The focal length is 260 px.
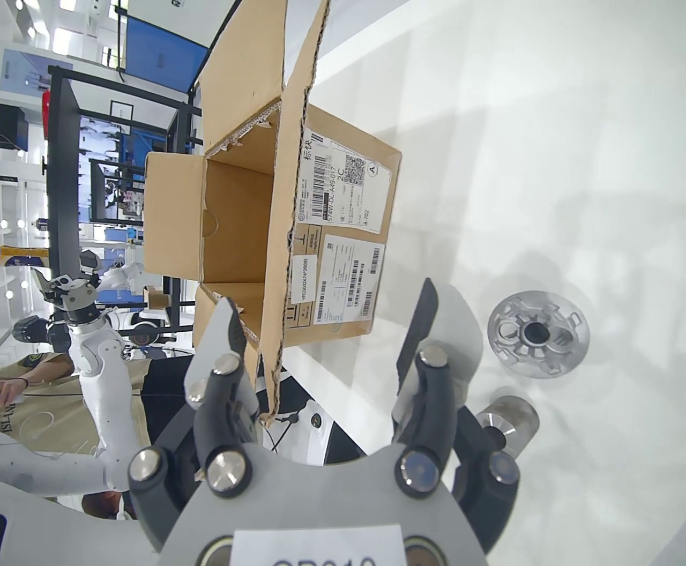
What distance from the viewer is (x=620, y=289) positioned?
0.168 metres

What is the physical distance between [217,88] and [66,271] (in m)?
0.840

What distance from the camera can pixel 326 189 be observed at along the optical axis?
0.268m

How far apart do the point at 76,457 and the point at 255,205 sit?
25.14 inches

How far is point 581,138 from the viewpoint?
184 mm

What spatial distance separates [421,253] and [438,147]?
11.8 cm

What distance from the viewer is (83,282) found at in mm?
517

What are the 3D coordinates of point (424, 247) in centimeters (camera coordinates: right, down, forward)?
(9.8, -3.3, 29.6)

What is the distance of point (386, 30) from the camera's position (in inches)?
13.29

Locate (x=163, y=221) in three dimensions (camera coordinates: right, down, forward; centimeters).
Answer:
(-33.1, -10.4, 48.3)

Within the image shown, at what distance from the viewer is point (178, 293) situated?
3.013 feet

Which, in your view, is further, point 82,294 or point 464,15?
point 82,294

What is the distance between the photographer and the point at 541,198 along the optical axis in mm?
207

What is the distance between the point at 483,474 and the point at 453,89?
0.334 metres

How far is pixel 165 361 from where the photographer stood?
926 mm

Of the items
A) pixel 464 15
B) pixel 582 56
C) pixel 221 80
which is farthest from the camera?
pixel 221 80
